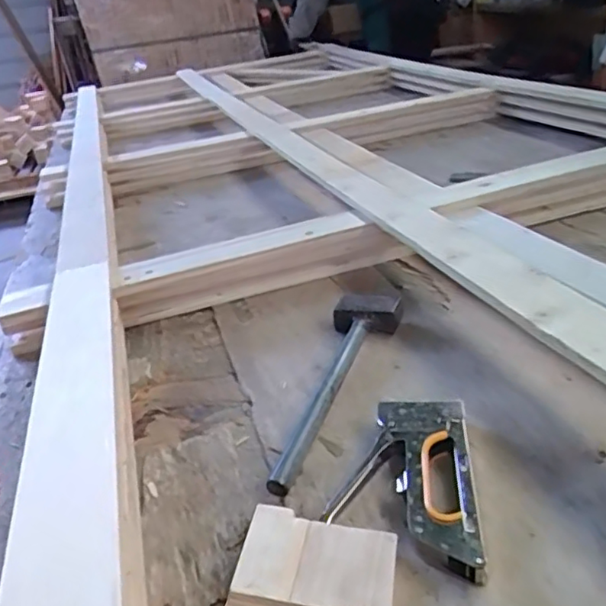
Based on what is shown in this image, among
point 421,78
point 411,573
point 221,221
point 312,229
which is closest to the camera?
point 411,573

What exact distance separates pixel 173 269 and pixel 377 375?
330 mm

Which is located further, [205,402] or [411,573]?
[205,402]

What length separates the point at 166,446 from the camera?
1.934ft

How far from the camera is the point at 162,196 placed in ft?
4.436

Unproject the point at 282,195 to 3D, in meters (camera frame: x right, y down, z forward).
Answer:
(-0.045, -0.236, 1.313)

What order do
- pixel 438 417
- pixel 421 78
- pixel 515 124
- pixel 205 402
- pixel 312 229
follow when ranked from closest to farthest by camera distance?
1. pixel 438 417
2. pixel 205 402
3. pixel 312 229
4. pixel 515 124
5. pixel 421 78

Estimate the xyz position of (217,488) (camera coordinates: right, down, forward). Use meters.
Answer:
(-0.076, 0.165, 0.529)

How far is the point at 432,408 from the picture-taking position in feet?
1.810

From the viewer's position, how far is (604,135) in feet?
5.017

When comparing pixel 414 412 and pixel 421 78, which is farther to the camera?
pixel 421 78

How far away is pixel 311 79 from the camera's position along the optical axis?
2.496 m

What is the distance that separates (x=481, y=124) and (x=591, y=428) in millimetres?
1343

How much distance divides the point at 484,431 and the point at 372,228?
39.5 cm

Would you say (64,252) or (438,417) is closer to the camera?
(438,417)

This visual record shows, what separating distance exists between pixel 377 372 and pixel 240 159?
3.360 feet

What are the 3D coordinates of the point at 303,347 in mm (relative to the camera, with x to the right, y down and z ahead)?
(0, 54, 718)

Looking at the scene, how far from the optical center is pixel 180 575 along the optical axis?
18.05 inches

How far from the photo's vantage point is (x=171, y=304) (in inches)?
32.98

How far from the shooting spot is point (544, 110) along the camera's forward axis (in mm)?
1654

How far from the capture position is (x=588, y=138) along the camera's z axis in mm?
1560

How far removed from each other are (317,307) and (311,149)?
51.1 cm

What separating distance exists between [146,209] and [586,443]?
1033mm
